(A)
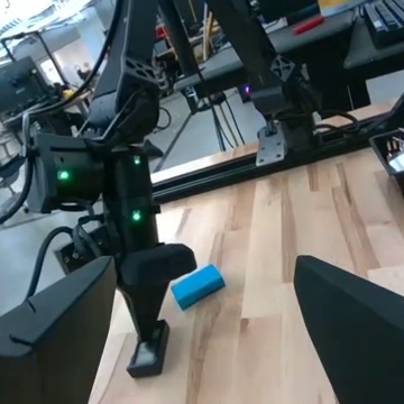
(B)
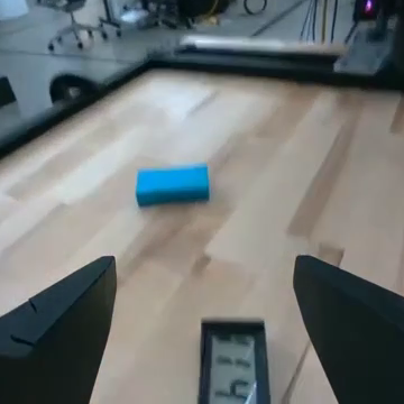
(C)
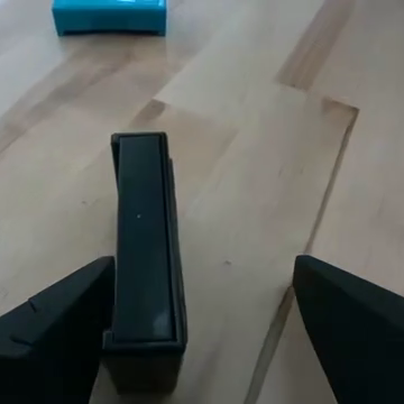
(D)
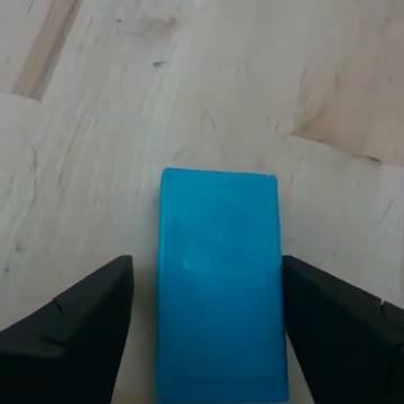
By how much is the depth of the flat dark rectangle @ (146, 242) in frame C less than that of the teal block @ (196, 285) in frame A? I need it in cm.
35.3 cm
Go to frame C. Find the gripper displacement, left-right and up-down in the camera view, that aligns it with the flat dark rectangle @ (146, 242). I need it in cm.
left: 1.7 cm, then up: 1.7 cm
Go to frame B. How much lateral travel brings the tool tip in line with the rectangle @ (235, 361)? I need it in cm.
right: 2.2 cm
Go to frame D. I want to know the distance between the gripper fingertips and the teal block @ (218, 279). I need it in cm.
about 1.5 cm
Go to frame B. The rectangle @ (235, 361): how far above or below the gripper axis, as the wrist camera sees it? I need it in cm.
down: 8.6 cm
